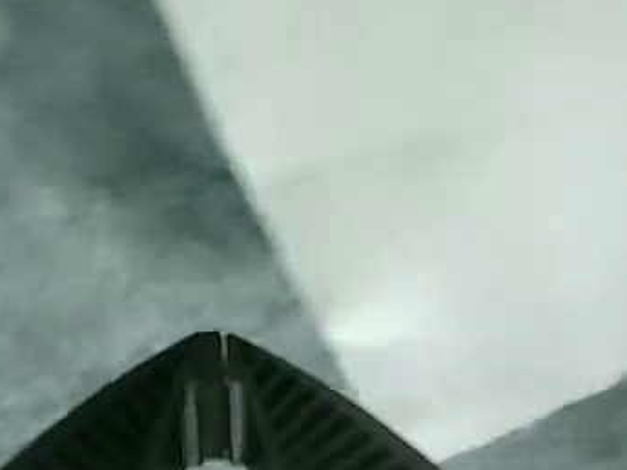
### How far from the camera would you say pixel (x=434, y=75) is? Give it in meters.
0.124

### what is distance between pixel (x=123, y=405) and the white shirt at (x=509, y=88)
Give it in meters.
0.074

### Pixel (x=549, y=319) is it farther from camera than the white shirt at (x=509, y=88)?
Yep.

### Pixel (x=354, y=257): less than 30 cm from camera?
Yep.

